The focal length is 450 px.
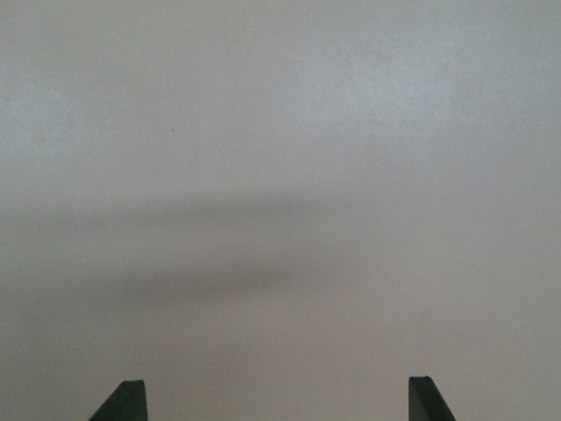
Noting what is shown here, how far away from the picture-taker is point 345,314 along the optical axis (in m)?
0.626

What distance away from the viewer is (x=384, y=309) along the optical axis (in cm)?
62.0

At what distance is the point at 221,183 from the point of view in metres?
0.612

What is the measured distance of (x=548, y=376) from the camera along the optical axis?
614mm

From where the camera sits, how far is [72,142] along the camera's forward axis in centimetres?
62.0

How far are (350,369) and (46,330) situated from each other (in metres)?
0.448

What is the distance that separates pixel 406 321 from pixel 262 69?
398mm

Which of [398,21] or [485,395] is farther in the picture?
[485,395]

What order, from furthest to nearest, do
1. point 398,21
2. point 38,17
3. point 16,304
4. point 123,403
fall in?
point 16,304 > point 38,17 > point 398,21 > point 123,403

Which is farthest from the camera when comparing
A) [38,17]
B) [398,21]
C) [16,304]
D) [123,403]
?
[16,304]

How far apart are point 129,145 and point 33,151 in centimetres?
13.2

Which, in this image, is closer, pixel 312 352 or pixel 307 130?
pixel 307 130

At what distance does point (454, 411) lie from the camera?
63.4 cm

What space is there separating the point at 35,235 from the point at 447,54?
24.10 inches

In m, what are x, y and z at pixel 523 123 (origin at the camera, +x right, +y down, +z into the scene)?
(0.320, -0.114, 0.565)

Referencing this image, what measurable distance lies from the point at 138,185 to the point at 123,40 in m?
0.188

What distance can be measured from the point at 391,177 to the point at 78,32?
0.450 m

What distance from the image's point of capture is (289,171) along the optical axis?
602 mm

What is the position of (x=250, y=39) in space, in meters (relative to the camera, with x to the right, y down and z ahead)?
(-0.038, -0.219, 0.580)

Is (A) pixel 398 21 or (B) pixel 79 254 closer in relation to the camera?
(A) pixel 398 21

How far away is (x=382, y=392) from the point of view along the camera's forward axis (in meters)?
0.640

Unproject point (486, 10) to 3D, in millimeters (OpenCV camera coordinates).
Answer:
(261, -252, 548)

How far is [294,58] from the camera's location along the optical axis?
1.898 feet
